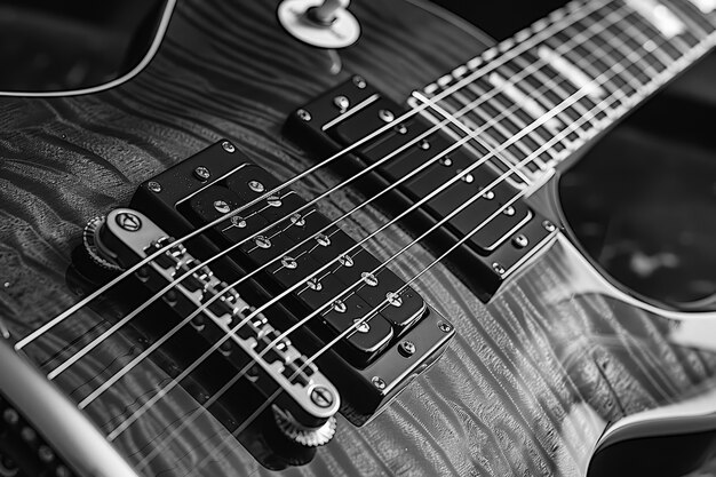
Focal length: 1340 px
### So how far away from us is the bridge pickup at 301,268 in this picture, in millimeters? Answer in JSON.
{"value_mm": 379}

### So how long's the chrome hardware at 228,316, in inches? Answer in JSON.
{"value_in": 3.1}

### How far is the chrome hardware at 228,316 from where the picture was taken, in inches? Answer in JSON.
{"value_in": 14.0}

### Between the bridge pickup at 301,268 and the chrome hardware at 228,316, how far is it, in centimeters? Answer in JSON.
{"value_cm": 3.2}

